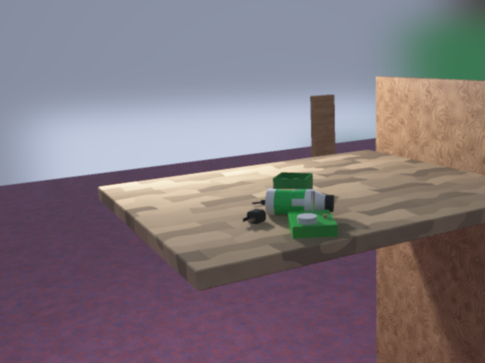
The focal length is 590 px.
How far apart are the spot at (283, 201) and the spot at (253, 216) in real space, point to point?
Approx. 0.06 meters
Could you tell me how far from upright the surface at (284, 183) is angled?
Approx. 0°
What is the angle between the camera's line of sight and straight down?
Approx. 77°
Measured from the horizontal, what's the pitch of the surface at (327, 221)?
Approx. 3°
